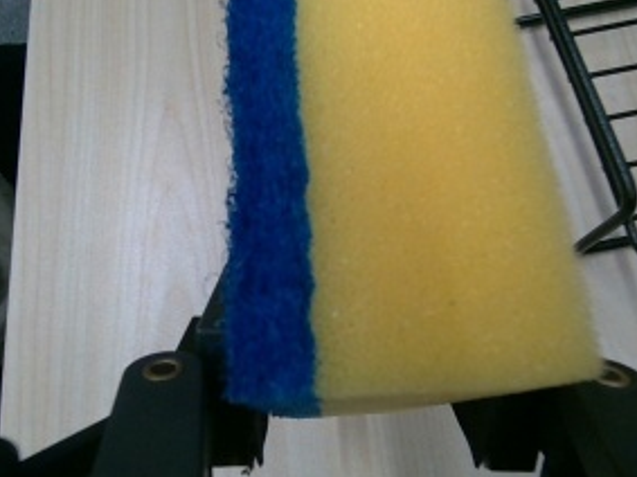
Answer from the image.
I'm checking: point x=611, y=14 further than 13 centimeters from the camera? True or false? True
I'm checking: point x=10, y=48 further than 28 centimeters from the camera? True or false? True
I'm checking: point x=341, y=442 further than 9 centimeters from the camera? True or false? True
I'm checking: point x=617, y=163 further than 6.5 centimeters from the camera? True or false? True
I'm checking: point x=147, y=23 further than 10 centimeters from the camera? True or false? True
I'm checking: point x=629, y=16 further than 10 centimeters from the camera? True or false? True
